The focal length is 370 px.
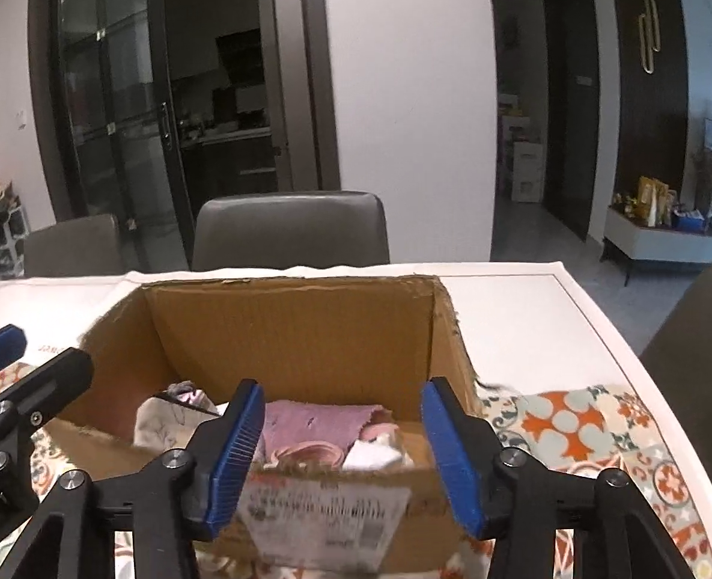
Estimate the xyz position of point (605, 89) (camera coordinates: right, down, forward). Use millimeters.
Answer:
(1669, -1317, 1778)

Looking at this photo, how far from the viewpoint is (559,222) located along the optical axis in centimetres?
279.3

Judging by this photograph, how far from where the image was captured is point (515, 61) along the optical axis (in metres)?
2.934

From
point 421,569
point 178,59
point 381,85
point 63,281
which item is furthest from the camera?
point 178,59

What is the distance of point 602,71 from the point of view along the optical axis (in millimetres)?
1746

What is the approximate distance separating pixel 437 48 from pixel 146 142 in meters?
1.296

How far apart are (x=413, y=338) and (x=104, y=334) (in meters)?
0.220

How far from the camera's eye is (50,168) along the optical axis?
136.7 centimetres

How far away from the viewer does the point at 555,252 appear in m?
2.274

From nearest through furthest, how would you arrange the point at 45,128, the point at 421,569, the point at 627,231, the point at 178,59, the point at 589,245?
the point at 421,569
the point at 45,128
the point at 627,231
the point at 589,245
the point at 178,59

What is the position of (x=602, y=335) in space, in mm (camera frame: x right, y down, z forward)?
(315, 58, 394)

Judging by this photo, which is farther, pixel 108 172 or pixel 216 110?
pixel 216 110

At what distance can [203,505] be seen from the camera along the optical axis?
0.211 ft

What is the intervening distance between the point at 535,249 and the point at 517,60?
2099 mm

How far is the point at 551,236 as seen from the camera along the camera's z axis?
2528 mm

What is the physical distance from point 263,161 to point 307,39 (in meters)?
2.137

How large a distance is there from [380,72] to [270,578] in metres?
1.338

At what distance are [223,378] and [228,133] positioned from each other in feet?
11.130

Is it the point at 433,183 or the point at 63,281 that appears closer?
the point at 63,281

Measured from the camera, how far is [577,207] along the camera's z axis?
98.69 inches

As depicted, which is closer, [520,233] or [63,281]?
[63,281]

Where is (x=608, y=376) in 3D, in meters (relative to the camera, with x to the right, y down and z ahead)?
(0.281, 0.095, 0.334)

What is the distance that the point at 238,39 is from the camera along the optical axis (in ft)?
9.056
